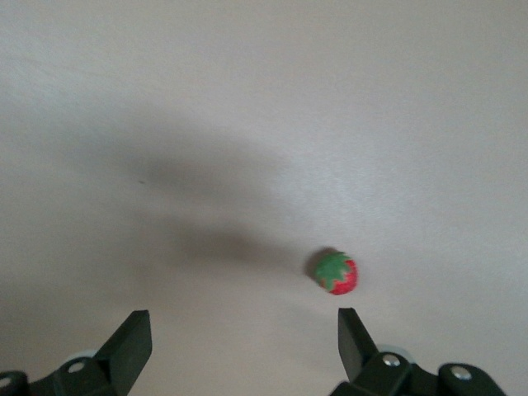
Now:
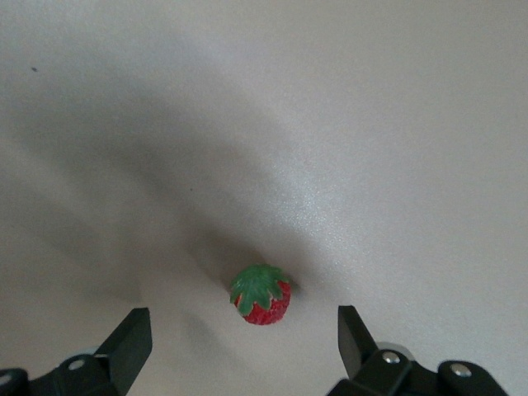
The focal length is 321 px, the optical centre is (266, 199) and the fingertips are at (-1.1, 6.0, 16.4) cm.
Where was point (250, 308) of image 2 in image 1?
[332, 284]
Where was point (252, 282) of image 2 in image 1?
[327, 267]
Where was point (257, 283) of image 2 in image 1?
[331, 267]
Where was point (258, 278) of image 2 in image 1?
[331, 263]
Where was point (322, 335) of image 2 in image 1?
[390, 289]
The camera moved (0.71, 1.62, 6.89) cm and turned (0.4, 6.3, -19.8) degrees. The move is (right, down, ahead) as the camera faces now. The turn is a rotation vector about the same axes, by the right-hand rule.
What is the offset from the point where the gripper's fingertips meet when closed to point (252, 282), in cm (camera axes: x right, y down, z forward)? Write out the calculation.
In image 1: (327, 267)
Lens distortion: small, but the point shifts too little to triangulate reliably
Estimated depth ≈ 16.4 cm
Right of the camera = (x − centre x) × depth ÷ focal length = (252 − 266) × 16.4 ÷ 321 = -0.7 cm
Down from the camera = (y − centre y) × depth ÷ focal length = (282 − 199) × 16.4 ÷ 321 = 4.2 cm
Offset = (right, down, depth) − fingertips = (-0.7, 4.2, 16.4) − (-1.1, 6.0, 16.4) = (0.4, -1.8, 0.0) cm
Is that point where the fingertips would close? maybe
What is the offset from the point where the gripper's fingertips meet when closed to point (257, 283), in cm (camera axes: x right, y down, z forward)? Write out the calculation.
In image 1: (331, 267)
Lens distortion: small
Without the rotation = (331, 267) rotated by (-0.4, -6.3, 19.8) degrees = (269, 280)
Disparity in x = 269 − 257 = 12 px
Pixels from centre = 269 − 266 = 3 px
Depth = (focal length × move right − pixels from centre × move ahead) ÷ disparity = (321 × 0.71 − 3 × 6.89) ÷ 12 = (227.91 − 20.67) ÷ 12 = 207.24 ÷ 12 = 17.3 cm
Right of the camera = (x − centre x) × depth ÷ focal length = (257 − 266) × 17.3 ÷ 321 = -0.5 cm
Down from the camera = (y − centre y) × depth ÷ focal length = (283 − 199) × 17.3 ÷ 321 = 4.5 cm
Offset = (right, down, depth) − fingertips = (-0.5, 4.5, 17.3) − (-1.1, 6.0, 16.4) = (0.6, -1.5, 0.9) cm
Is that point where the fingertips would close? maybe
